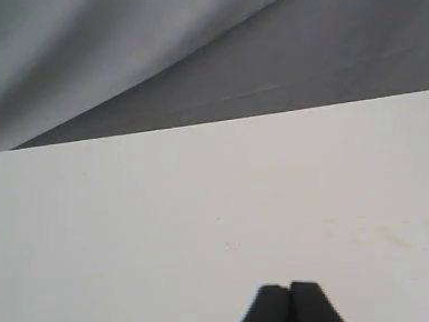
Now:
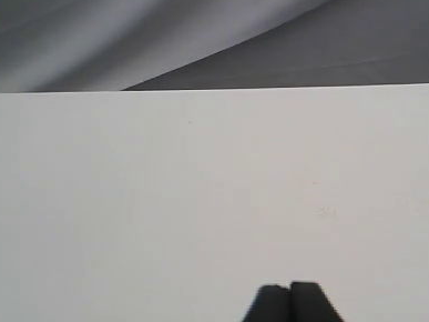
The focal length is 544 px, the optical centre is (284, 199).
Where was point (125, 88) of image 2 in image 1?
[19, 144]
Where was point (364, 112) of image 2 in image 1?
[260, 142]
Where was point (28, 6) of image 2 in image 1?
out of view
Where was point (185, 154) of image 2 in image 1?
[82, 207]
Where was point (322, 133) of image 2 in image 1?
[221, 168]
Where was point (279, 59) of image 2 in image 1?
[178, 97]
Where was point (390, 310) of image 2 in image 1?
out of view
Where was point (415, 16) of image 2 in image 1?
[302, 43]
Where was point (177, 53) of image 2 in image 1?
[71, 103]
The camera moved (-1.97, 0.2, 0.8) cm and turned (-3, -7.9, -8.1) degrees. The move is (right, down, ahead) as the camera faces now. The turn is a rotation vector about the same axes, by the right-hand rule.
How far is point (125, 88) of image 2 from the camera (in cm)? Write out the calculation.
Match in image 1: (19, 144)
Lens distortion: small
With the camera's turn undone = (19, 144) rotated by (3, 7.9, 8.1) degrees = (116, 89)
Parallax in x = 116 - 125 = -9 px, too small to triangulate
Depth: about 115.6 cm
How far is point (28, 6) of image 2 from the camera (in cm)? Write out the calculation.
Match in image 1: out of view, so can't triangulate
Depth: about 106.2 cm
